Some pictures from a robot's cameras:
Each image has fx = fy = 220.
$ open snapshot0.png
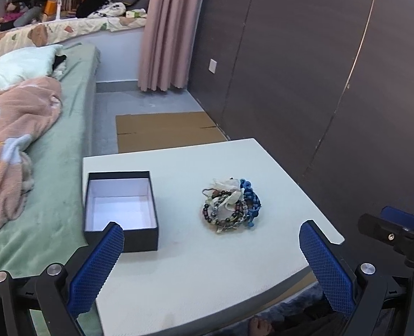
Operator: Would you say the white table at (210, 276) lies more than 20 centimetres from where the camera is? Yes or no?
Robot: Yes.
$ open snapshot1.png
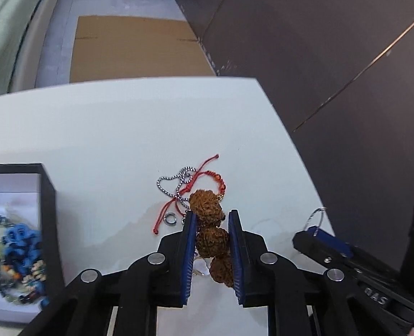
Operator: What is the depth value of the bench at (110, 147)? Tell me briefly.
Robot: Estimated at 21.5 centimetres.
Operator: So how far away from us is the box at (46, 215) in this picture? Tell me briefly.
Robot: Maybe 12.9 centimetres.
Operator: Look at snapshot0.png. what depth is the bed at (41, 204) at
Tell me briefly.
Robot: It's 31.8 centimetres away.
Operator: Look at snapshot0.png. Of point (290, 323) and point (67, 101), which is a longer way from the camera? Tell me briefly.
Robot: Point (67, 101), by depth.
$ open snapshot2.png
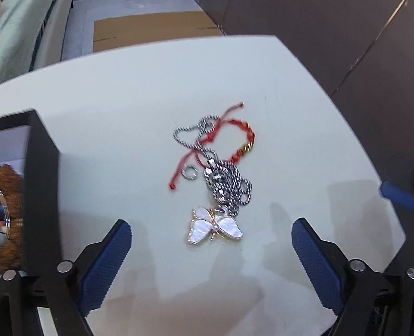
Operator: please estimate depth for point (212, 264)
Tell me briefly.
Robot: About 15.2 centimetres from the camera.
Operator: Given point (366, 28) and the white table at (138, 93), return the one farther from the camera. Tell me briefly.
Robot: Point (366, 28) is further.
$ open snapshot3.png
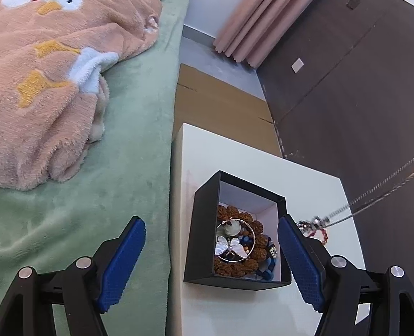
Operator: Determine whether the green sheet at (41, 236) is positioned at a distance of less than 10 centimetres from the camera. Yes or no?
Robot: No.
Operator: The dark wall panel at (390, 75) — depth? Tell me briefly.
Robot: The depth is 67.6 centimetres.
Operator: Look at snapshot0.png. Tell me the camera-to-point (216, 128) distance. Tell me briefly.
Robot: Somewhere near 153.2 centimetres.
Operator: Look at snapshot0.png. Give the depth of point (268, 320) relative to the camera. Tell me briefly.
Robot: It's about 60.5 centimetres away.
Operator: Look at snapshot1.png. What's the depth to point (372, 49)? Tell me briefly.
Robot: Estimated at 41.5 centimetres.
